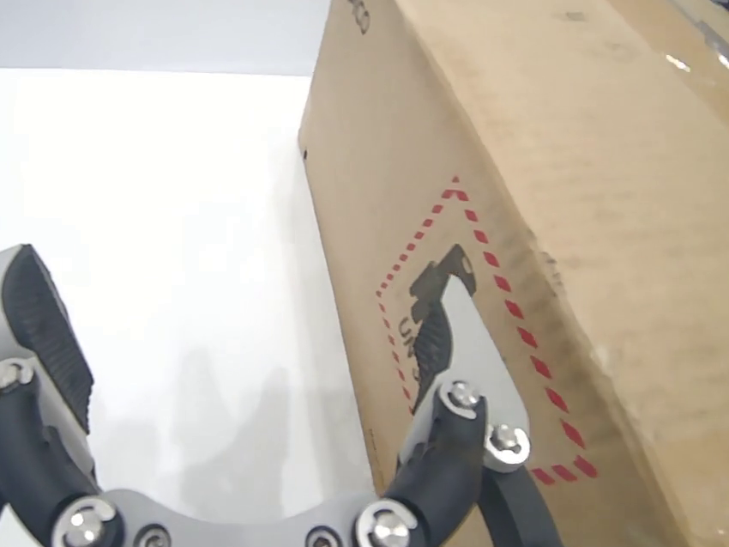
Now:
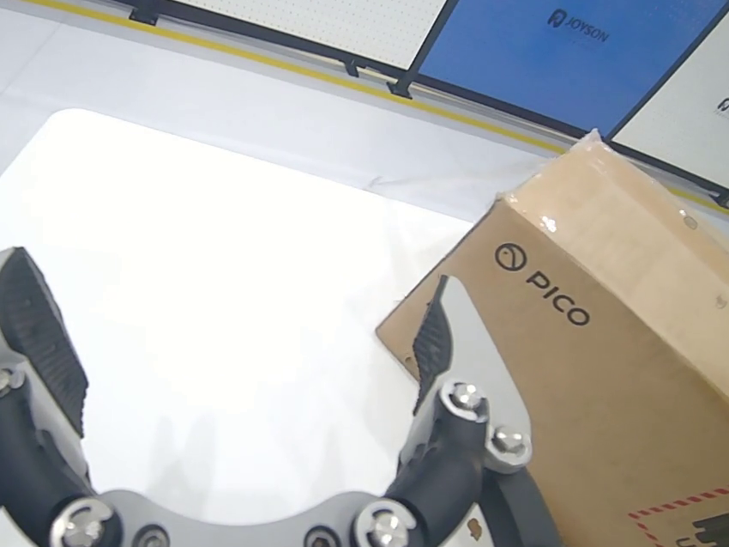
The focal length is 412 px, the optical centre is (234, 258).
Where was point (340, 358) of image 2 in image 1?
[271, 287]
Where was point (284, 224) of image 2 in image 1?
[191, 141]
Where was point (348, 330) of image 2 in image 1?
[280, 250]
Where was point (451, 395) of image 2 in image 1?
on the gripper
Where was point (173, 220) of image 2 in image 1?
[50, 171]
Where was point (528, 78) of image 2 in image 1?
out of view
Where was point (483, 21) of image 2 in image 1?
out of view
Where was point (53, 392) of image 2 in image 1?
on the gripper
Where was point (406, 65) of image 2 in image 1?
out of view
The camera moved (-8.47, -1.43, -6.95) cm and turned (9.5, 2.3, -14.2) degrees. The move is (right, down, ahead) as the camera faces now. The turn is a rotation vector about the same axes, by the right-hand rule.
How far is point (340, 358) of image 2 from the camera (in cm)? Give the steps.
Same point in image 1: (271, 287)
Lens distortion: small
With the camera's turn undone = (271, 287) rotated by (-9.5, -2.3, 14.2) degrees = (238, 363)
Parallax in x = 238 - 340 = -102 px
Pixels from centre = 238 - 234 = 4 px
Depth = (focal length * move right - pixels from centre * move ahead) / parallax = (412 * (-8.47) - 4 * (-6.95)) / (-102) = (-3489.64 - (-27.8)) / (-102) = -3461.84 / (-102) = 33.9 cm
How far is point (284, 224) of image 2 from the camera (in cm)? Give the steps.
Same point in image 1: (191, 141)
Lens distortion: small
With the camera's turn undone = (191, 141) rotated by (-9.5, -2.3, 14.2) degrees = (197, 203)
Parallax in x = 197 - 284 = -87 px
Pixels from centre = 197 - 234 = -37 px
Depth = (focal length * move right - pixels from centre * move ahead) / parallax = (412 * (-8.47) - (-37) * (-6.95)) / (-87) = (-3489.64 - 257.15) / (-87) = -3746.79 / (-87) = 43.1 cm
